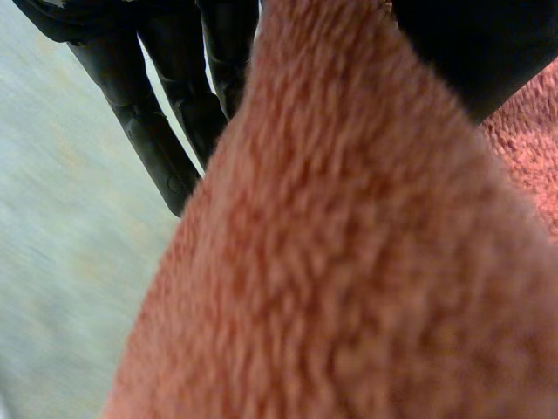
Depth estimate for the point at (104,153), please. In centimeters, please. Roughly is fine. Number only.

58

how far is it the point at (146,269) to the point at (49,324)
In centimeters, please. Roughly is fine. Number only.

17

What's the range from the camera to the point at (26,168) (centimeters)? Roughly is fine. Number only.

56

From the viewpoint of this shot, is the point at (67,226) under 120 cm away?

Yes.

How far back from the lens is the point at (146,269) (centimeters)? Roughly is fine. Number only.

57

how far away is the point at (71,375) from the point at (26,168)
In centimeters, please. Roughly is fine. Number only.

34

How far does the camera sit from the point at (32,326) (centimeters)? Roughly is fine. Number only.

53

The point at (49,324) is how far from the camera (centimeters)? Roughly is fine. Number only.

53

